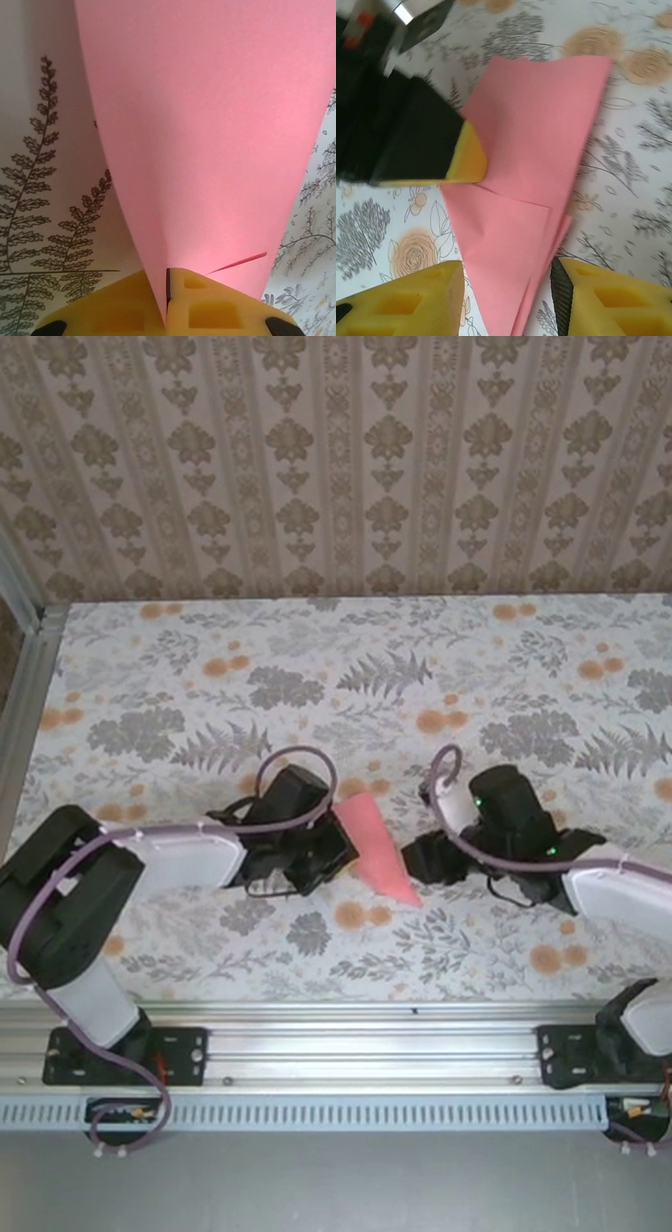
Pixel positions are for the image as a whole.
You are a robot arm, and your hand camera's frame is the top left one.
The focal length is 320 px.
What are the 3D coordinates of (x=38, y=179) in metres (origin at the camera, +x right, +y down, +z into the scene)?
(-0.028, 0.002, 0.068)

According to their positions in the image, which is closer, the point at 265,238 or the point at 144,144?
the point at 144,144

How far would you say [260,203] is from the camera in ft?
0.40

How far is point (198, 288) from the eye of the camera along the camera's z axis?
7.7 cm

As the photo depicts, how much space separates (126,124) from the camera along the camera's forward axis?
0.07 meters

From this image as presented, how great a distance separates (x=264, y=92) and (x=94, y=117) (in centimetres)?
5.8

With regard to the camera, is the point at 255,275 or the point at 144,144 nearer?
the point at 144,144

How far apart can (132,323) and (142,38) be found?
0.203 feet

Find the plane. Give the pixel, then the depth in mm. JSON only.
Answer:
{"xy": [222, 117], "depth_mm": 93}

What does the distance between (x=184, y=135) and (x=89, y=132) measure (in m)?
0.03

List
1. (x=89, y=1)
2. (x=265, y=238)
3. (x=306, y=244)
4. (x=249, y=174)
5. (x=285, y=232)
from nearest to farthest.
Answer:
(x=89, y=1) → (x=249, y=174) → (x=265, y=238) → (x=285, y=232) → (x=306, y=244)

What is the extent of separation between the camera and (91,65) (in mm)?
65

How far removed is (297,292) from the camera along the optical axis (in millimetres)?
221

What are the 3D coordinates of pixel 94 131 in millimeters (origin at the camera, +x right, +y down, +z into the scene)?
(-17, -8, 72)

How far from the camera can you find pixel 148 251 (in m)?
0.09

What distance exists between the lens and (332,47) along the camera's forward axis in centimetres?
12.1

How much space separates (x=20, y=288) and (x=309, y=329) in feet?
0.96

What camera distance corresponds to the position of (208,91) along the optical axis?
0.283ft
